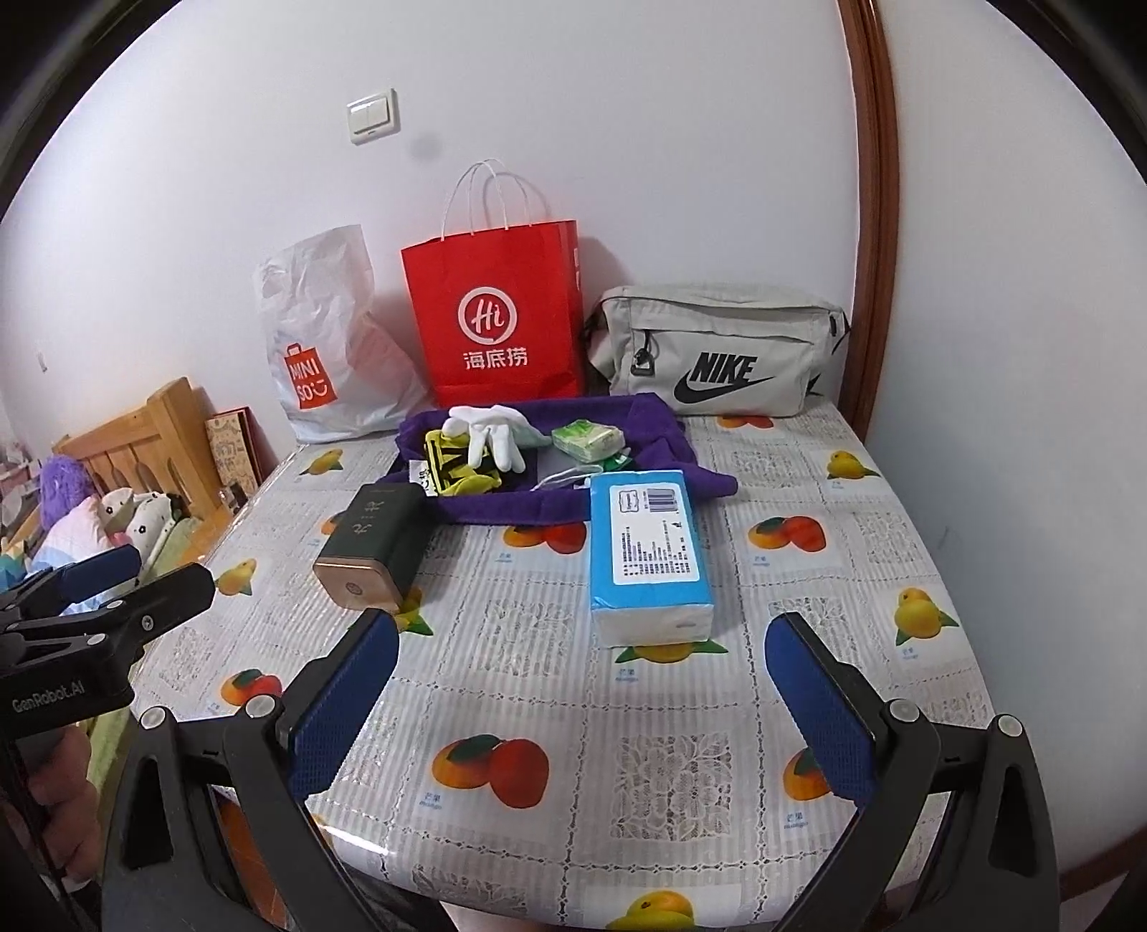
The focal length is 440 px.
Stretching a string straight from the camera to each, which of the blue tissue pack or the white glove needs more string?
the white glove
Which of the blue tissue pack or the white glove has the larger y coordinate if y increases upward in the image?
the white glove
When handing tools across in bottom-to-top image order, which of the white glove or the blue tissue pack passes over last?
the white glove
